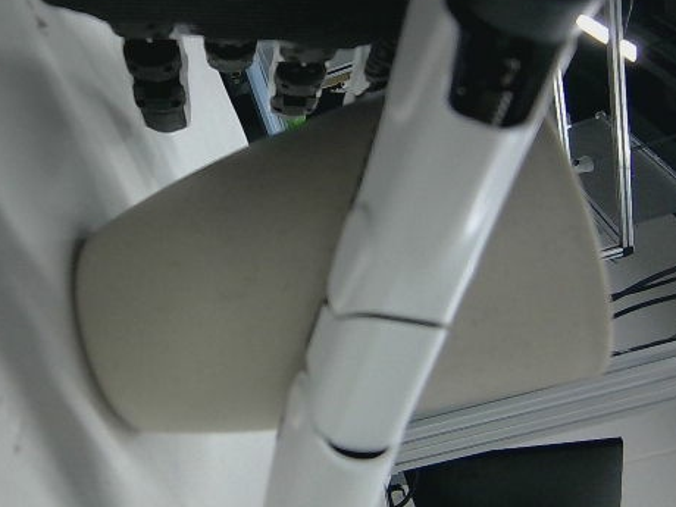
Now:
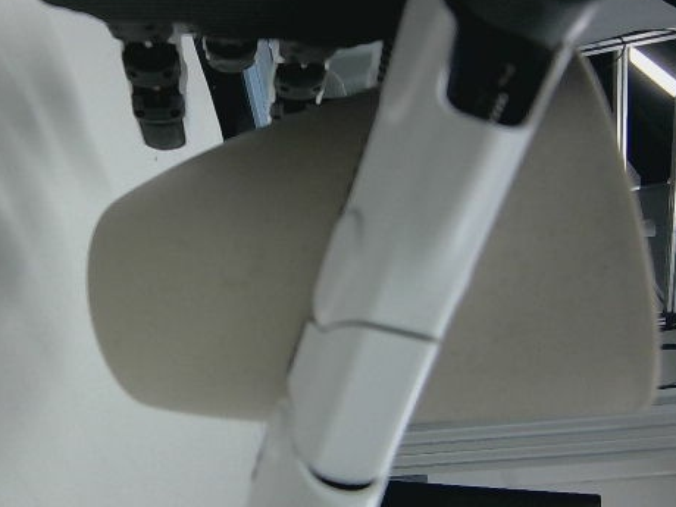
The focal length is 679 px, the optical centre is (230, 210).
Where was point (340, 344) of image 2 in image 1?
moved
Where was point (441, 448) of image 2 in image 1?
[491, 426]
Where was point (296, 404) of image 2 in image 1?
on the gripper
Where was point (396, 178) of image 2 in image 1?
moved
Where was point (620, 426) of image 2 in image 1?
[655, 378]
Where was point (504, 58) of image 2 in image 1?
on the gripper
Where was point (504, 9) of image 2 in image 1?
on the gripper
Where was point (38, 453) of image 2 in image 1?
out of view
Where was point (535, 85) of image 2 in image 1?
on the gripper
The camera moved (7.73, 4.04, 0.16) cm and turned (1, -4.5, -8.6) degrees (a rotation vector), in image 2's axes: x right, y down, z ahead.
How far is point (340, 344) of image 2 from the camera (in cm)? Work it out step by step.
Same point in image 1: it moved, so can't triangulate
Estimated depth: about 8.6 cm
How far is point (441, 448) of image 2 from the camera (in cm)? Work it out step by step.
Same point in image 1: (491, 426)
Lens distortion: small
With the camera's turn undone = (491, 426) rotated by (-1, 4.5, 8.6) degrees = (518, 489)
Parallax in x = 518 - 441 = 77 px
Pixels from centre = 518 - 230 = 288 px
Depth = (focal length * move right - pixels from centre * move ahead) / parallax = (679 * 7.73 - 288 * 0.16) / 77 = (5248.67 - 46.08) / 77 = 5202.59 / 77 = 67.6 cm
